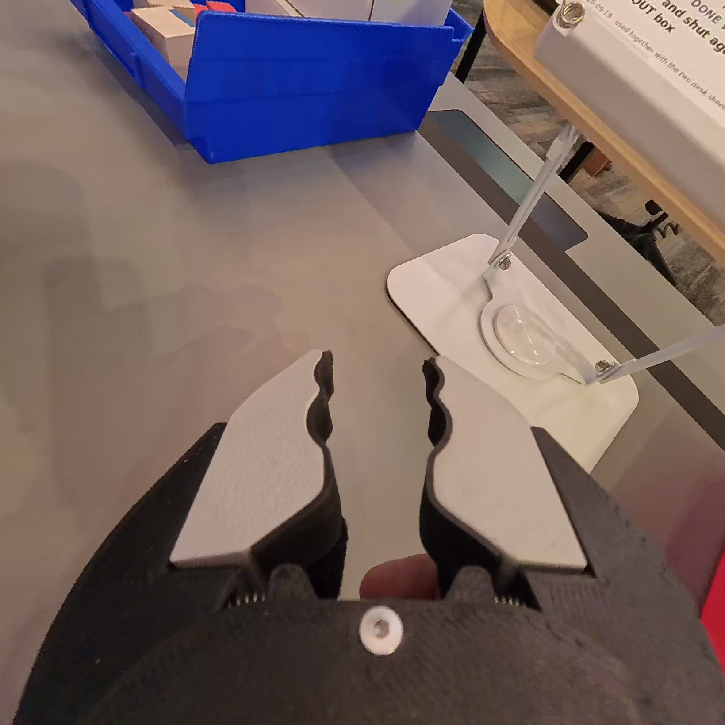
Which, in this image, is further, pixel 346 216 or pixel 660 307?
pixel 660 307

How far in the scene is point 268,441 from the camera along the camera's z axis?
8.6cm

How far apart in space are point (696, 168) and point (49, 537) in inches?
12.96

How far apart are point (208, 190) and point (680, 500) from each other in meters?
0.462

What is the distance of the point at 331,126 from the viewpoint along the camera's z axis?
36.1cm

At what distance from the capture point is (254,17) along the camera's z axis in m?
0.243

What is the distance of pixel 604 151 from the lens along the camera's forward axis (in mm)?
185

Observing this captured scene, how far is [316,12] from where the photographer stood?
356 millimetres

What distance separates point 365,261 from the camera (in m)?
0.312

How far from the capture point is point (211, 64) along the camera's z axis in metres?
0.252

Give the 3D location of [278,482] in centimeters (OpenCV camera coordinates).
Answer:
(-1.7, 2.6, 7.5)

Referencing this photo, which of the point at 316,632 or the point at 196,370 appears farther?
the point at 196,370

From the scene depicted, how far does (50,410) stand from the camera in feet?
0.624

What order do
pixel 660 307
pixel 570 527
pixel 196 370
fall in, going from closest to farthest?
1. pixel 570 527
2. pixel 196 370
3. pixel 660 307

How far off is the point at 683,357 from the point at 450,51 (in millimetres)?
405

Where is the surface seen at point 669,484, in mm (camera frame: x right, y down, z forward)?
(260, 104, 281)

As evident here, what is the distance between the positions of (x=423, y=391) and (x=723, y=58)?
0.712ft
